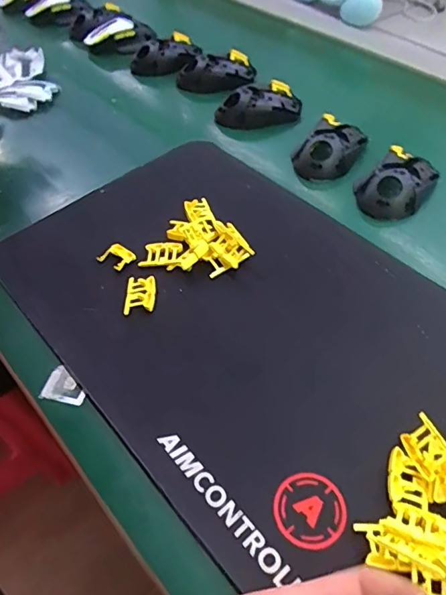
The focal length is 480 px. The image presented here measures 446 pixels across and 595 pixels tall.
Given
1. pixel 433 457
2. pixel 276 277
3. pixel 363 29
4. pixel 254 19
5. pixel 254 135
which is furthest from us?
pixel 254 19

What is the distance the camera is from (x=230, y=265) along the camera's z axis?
460mm

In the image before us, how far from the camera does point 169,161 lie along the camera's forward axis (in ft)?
1.958

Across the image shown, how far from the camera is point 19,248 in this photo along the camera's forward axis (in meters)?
0.535

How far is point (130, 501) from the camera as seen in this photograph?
35.3cm

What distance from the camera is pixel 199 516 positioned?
1.063ft

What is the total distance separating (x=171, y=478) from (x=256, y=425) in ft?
0.587

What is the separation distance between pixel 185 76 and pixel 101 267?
407mm

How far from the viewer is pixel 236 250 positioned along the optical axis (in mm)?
461

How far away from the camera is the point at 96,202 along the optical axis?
561mm

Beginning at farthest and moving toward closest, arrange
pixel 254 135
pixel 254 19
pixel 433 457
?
pixel 254 19 > pixel 254 135 > pixel 433 457

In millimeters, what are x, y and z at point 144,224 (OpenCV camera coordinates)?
(-102, -96, 623)

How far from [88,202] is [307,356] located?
0.307m

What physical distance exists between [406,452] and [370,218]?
293 mm

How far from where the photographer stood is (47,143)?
2.289ft

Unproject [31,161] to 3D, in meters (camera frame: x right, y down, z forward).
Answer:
(-0.275, -0.196, 0.685)

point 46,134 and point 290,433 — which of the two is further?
point 46,134

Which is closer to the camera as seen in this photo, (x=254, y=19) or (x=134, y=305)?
(x=134, y=305)

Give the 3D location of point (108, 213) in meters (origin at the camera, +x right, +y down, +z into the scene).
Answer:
(-0.139, -0.103, 0.580)

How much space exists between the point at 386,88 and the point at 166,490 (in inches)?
33.58

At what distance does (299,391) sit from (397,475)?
20.5 cm

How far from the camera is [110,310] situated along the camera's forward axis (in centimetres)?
44.2

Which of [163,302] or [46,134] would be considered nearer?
[163,302]
